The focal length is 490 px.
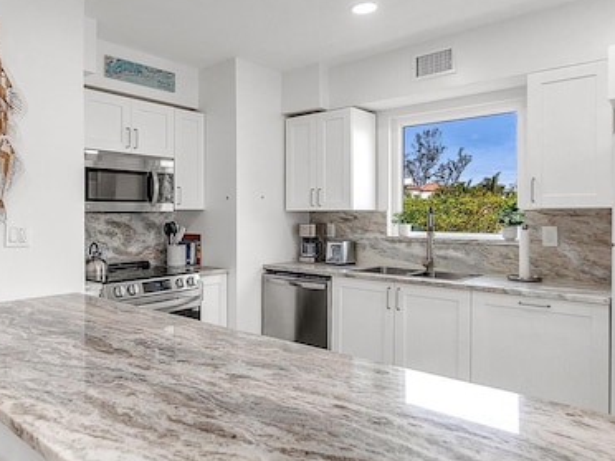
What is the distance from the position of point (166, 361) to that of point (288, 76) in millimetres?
3299

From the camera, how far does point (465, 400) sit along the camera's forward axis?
113 centimetres

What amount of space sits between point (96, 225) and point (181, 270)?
74 centimetres

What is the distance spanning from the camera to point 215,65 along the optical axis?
3872 mm

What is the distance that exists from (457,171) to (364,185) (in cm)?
70

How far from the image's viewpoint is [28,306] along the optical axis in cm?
203

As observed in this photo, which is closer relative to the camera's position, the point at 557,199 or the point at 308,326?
the point at 557,199

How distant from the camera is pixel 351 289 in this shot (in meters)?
3.60

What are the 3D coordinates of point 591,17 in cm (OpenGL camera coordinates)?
(156, 120, -296)

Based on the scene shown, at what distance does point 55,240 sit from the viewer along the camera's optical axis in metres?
2.34

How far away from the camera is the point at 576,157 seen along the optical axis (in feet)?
9.83

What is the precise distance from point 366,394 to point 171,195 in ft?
9.21

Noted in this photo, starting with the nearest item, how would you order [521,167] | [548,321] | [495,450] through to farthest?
[495,450]
[548,321]
[521,167]

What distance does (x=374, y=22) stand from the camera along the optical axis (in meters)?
3.15

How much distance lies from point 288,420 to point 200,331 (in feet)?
2.47

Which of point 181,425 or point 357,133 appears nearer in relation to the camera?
point 181,425

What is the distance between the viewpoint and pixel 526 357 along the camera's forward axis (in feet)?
9.57

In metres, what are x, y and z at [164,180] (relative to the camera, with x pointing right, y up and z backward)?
(-1.09, 0.38, -3.56)

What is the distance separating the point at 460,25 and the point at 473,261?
1.63 m

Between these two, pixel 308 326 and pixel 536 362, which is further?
pixel 308 326

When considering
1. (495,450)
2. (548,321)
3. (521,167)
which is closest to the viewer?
(495,450)

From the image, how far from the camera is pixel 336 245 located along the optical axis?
4.10 metres

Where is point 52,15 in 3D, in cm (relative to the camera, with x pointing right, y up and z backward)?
(-131, 110, -231)
